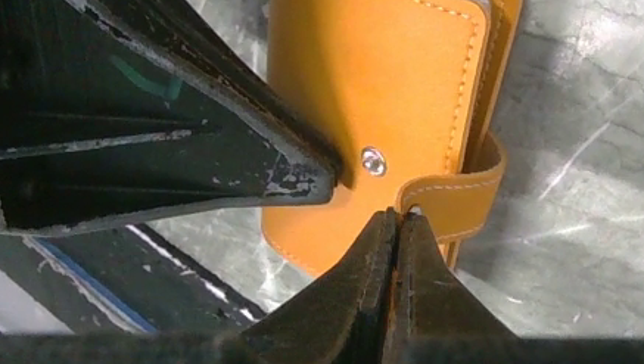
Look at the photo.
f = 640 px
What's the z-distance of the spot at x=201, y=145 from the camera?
about 17 centimeters

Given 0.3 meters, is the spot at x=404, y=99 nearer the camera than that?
yes

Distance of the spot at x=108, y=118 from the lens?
about 16 centimeters

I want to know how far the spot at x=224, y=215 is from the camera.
about 28 centimeters

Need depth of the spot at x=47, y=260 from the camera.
about 40 centimeters

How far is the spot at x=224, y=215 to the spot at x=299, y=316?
about 20 centimeters

